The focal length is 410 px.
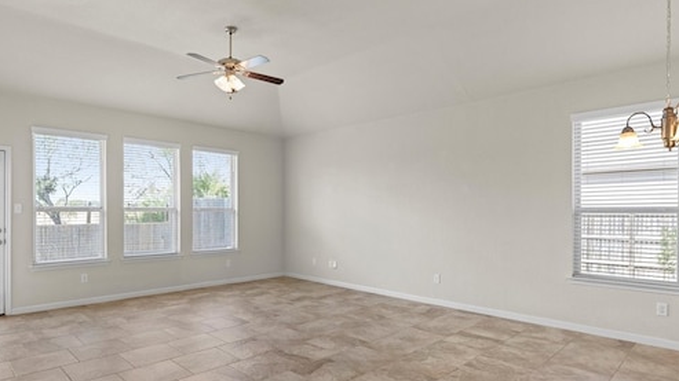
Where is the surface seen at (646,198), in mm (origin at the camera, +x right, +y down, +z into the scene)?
(3140, 100, 4611)

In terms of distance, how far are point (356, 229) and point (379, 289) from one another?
1.07 m

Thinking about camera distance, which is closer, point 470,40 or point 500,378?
point 500,378

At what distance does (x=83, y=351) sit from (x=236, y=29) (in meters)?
3.52

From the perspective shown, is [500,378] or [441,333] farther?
[441,333]

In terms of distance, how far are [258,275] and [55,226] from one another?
11.5ft

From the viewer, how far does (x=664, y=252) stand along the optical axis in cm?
450

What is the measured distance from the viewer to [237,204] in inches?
293

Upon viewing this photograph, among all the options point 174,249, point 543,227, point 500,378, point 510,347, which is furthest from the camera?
point 174,249

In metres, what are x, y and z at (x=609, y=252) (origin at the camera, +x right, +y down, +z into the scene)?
(2.93, 0.69, 4.82)

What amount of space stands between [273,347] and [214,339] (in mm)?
677

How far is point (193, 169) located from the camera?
22.4ft

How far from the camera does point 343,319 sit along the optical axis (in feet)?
16.4

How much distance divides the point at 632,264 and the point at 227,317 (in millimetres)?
4542

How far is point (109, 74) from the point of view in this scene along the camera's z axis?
5.10 meters

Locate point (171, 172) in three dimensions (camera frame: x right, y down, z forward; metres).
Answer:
(-2.77, -0.29, 6.59)

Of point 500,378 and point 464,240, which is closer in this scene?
point 500,378

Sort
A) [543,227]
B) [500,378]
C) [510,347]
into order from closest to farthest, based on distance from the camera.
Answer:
[500,378] → [510,347] → [543,227]

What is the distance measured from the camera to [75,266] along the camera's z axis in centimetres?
536

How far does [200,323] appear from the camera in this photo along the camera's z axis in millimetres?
4620

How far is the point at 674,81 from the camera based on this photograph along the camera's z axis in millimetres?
4453

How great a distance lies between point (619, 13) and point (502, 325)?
334 cm

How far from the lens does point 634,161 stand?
15.4 feet
